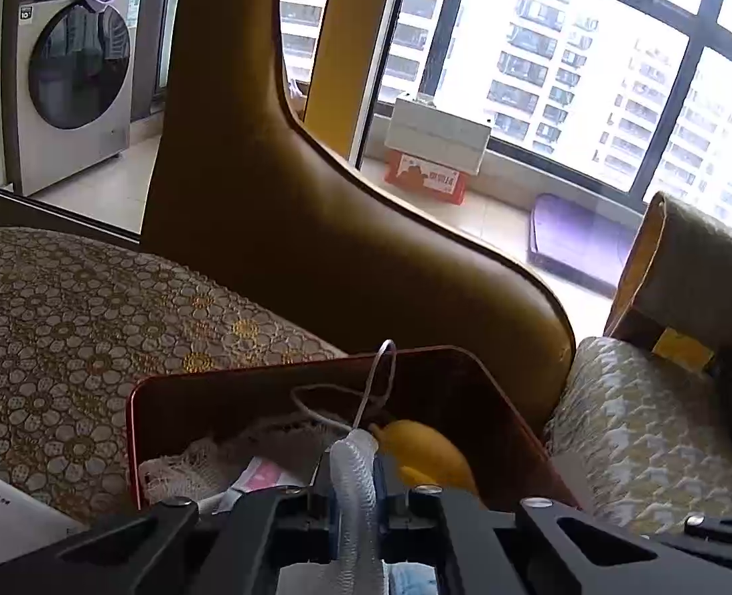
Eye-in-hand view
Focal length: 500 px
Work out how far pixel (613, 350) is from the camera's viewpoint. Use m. 0.556
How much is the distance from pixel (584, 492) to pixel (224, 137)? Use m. 0.576
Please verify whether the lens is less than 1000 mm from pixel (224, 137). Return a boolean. true
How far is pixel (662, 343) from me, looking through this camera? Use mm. 563
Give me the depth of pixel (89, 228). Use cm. 108.7
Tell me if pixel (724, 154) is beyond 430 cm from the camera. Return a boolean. false
